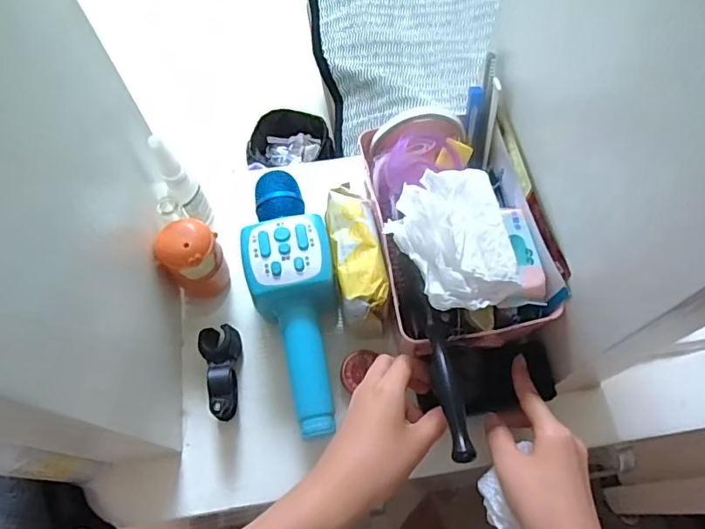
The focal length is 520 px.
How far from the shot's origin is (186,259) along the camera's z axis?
433 millimetres

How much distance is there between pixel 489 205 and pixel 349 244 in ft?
0.39

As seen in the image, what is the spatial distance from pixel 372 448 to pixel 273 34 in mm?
2513

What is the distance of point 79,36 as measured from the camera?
0.38 metres

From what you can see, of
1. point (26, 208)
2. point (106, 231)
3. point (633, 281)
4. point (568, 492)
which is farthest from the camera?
point (106, 231)

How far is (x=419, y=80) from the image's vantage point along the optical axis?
1.25 metres

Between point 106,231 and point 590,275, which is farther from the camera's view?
point 106,231

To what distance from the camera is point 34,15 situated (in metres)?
0.34

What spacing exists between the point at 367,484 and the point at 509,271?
0.17 metres

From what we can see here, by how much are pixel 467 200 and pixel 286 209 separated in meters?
0.18

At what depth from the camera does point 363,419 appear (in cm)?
34.3

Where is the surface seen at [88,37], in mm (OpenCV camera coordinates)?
(-196, -169, 385)

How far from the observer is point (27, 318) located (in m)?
0.47

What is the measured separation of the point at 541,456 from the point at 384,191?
230mm

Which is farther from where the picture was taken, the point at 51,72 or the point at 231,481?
the point at 231,481

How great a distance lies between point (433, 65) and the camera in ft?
4.28

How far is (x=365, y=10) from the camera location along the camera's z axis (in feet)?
4.45

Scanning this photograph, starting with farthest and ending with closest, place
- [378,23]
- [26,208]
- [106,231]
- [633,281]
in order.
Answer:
[378,23], [106,231], [26,208], [633,281]

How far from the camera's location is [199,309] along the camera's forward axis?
0.50 metres

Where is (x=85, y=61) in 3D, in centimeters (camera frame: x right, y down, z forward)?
(-20.3, -15.4, 39.5)

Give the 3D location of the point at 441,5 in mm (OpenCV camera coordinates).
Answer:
(240, -692, 1378)

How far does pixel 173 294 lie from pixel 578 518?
0.37 meters

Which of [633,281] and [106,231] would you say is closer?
[633,281]
